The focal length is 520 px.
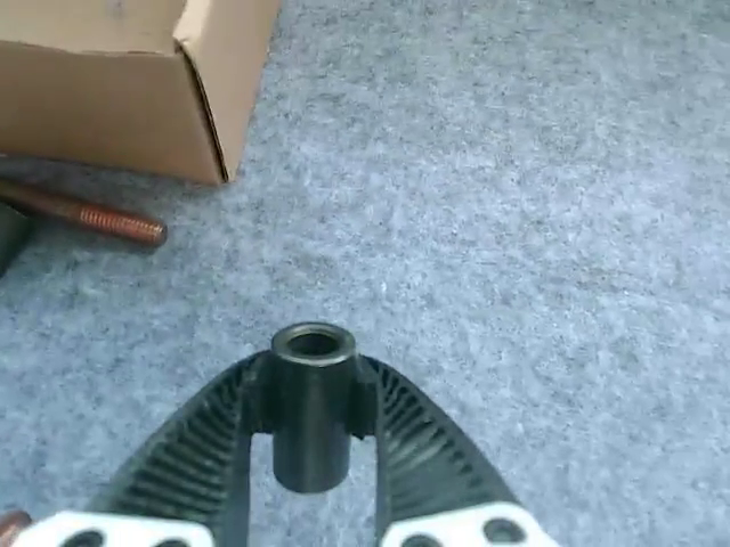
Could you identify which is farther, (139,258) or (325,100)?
(325,100)

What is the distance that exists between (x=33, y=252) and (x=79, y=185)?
0.087 ft

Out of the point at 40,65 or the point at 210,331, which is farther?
the point at 210,331

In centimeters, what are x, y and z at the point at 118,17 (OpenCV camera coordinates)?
(-9.1, -9.4, 20.1)

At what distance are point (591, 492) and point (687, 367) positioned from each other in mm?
53

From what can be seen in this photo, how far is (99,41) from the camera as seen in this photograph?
19.7 centimetres

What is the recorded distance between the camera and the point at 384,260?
0.571ft

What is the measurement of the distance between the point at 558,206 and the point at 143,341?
147 millimetres

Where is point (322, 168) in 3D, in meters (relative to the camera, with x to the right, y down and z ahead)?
(-0.012, -0.034, 0.185)

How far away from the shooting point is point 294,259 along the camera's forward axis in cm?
17.2

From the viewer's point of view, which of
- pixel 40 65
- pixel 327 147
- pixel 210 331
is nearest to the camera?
pixel 40 65

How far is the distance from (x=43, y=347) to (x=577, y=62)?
22.0 cm

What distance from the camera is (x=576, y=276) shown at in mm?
178

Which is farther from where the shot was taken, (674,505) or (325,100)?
(325,100)

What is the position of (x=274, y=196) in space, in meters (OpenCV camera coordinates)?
(-0.028, -0.023, 0.180)

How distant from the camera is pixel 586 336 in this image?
0.559ft

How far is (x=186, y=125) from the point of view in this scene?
151 mm

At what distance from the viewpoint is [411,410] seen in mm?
102

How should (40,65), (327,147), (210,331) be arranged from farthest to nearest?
(327,147) → (210,331) → (40,65)

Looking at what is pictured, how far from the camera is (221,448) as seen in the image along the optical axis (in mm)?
92

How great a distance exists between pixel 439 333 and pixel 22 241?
0.435ft

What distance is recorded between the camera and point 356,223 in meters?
0.178

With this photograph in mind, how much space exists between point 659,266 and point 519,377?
0.067 meters
